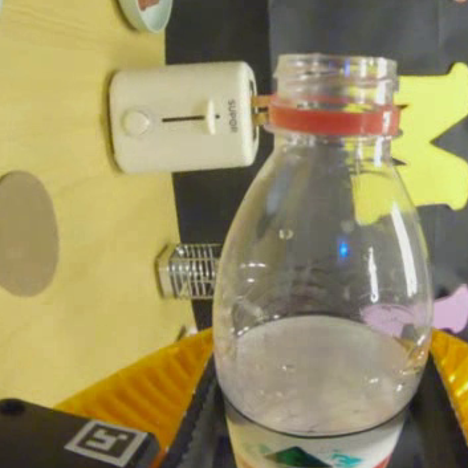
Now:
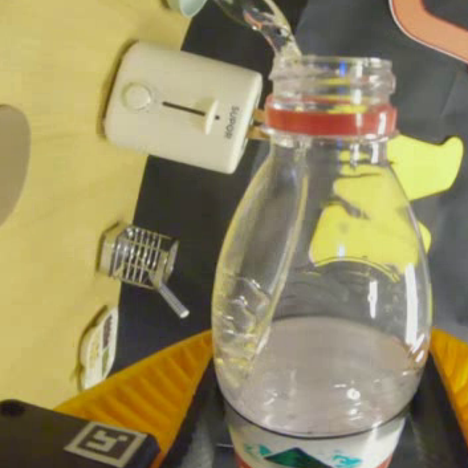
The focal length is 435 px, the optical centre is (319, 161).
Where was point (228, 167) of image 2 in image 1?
[246, 160]
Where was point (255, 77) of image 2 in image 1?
[241, 66]
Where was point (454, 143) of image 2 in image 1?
[459, 69]
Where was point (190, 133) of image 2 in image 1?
[198, 139]
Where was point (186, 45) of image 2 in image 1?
[168, 57]
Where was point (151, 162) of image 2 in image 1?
[176, 178]
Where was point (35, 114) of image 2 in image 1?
[44, 171]
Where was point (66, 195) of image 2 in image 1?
[107, 232]
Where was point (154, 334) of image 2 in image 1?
hidden
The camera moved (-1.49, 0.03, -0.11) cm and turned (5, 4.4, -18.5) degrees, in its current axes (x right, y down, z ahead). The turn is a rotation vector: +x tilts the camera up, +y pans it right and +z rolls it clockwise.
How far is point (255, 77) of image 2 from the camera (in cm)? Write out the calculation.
Match in image 1: (241, 66)
Lens distortion: too large to triangulate
Estimated depth ≈ 42.2 cm
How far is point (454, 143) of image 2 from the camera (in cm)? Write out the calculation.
Match in image 1: (459, 69)
Lens distortion: too large to triangulate
Estimated depth ≈ 91.8 cm
